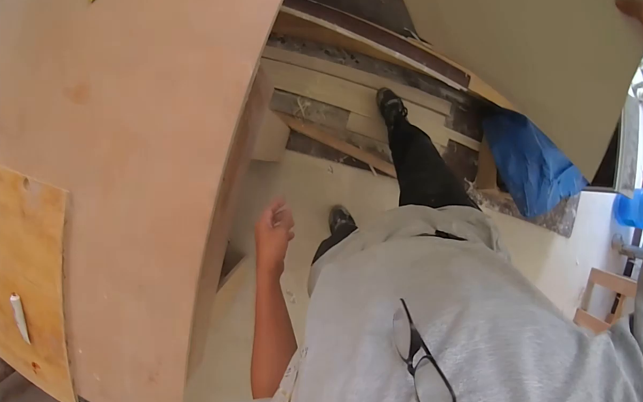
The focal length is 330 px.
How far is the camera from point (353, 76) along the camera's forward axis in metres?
1.38

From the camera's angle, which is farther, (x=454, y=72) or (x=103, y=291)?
(x=454, y=72)

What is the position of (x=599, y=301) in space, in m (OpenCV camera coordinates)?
(1.869, 0.661, 1.523)

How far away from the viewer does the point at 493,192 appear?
130.6 cm

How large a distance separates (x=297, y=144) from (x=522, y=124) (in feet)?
3.23

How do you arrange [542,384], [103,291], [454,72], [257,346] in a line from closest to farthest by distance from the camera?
[542,384] → [257,346] → [103,291] → [454,72]

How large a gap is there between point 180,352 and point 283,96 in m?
1.15

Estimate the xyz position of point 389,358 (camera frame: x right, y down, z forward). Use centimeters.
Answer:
(5.2, 12.2, 22.9)

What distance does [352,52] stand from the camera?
1.39m

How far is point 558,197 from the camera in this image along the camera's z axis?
1057 mm

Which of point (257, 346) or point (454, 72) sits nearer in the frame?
point (257, 346)

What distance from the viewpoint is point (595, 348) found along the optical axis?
0.525ft

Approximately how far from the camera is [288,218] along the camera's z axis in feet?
2.24

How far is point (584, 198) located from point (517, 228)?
0.51m

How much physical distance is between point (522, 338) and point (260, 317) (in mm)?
409

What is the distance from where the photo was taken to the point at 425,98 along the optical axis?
55.06 inches

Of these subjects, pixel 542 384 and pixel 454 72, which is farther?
pixel 454 72

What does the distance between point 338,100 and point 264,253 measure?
1.01 meters

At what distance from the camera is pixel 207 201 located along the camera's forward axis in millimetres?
621

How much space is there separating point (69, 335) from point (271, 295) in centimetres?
65.8

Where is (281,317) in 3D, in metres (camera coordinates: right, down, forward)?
(-0.070, 0.200, 0.534)

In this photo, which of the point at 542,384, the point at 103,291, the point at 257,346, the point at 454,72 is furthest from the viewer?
the point at 454,72

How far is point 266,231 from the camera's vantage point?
614 mm
